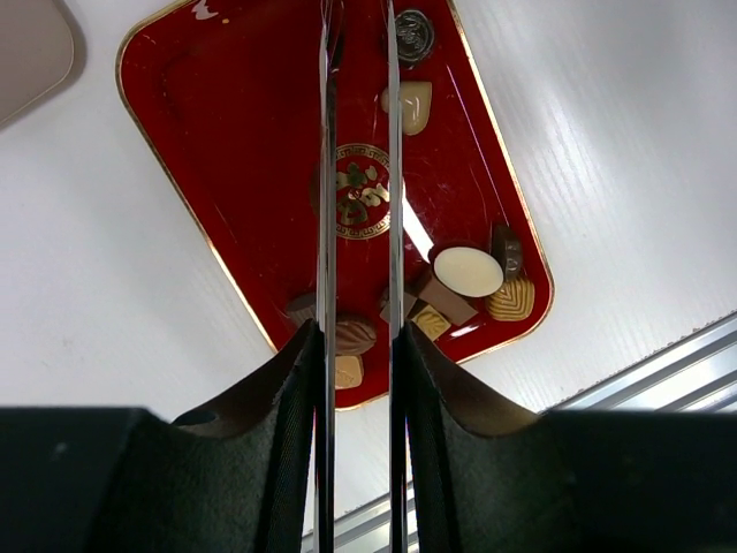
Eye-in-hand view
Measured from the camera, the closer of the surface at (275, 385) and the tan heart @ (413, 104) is the surface at (275, 385).
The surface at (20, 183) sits 25.4 cm from the camera.
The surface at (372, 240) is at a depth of 26.8 cm.
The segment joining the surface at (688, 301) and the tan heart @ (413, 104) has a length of 21.8 cm.
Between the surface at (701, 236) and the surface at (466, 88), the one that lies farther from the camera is the surface at (701, 236).
